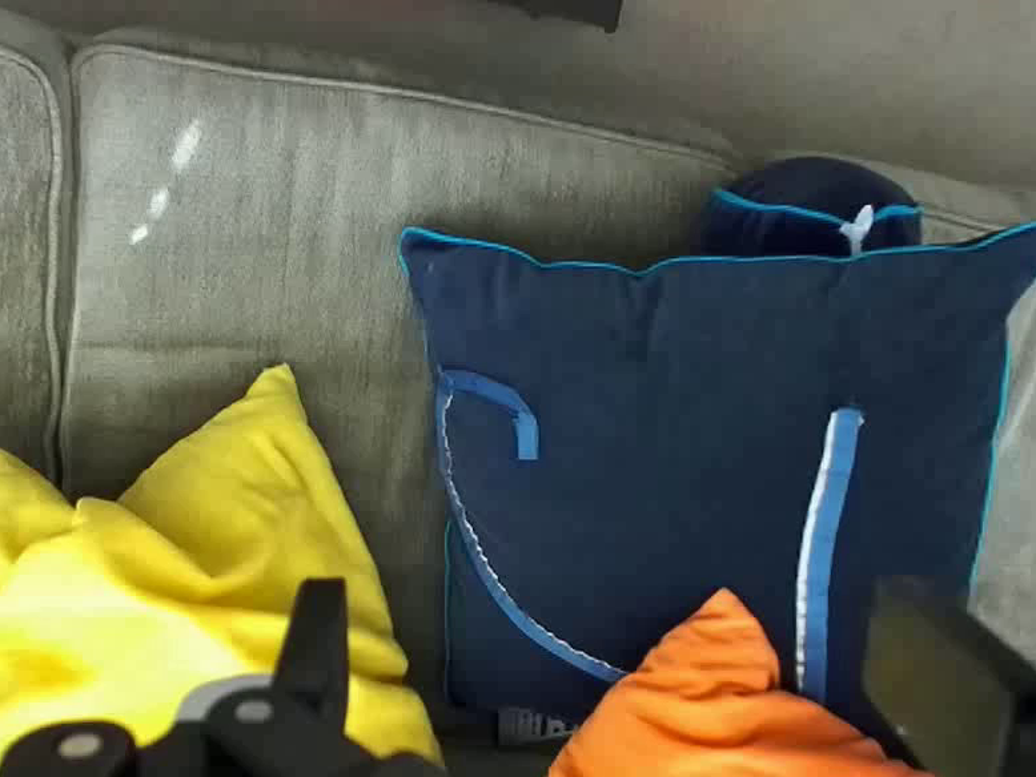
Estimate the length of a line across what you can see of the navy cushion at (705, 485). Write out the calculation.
Actual size ≈ 36.7 cm
Edges: (447, 488), (989, 483)
Size in the image = √((989 − 447)² + (488 − 483)²) = 542 px
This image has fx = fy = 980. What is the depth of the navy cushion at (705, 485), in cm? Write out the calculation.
Distance = focal length × actual size / size in the image = 980 × 36.7 / 542 = 66.4 cm
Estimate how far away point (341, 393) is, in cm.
80.7
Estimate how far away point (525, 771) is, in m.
0.96
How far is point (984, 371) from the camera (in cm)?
57.5
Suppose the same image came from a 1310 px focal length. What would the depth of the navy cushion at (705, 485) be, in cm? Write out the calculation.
Distance = focal length × actual size / size in the image = 1310 × 36.7 / 542 = 88.7 cm
